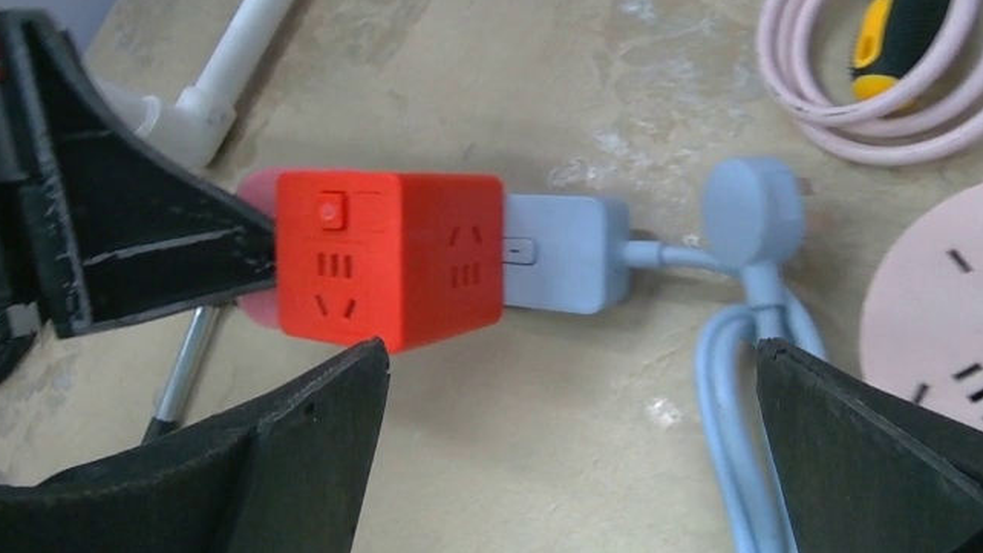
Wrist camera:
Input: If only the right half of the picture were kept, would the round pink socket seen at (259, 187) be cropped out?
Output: yes
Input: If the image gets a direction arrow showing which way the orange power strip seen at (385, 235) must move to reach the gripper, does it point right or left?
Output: right
